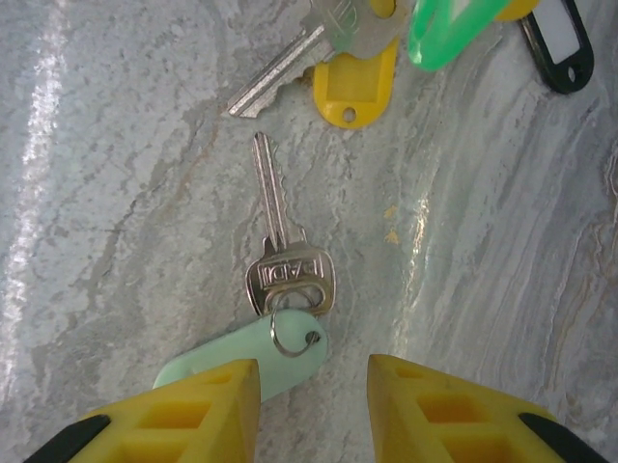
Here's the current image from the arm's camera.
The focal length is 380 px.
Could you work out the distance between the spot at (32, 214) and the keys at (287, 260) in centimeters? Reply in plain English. roughly 6.4 centimetres
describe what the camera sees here Metal keys and plastic key tags in several colours lie on a grey marbled surface, with two gripper fingers at the bottom of the view.
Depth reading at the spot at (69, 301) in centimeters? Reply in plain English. The depth is 9.3 centimetres.
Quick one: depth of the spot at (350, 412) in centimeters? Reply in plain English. The camera is 11.4 centimetres from the spot at (350, 412).
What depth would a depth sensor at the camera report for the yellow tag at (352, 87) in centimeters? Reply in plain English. Around 10.3 centimetres.
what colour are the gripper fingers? Yellow with black parts
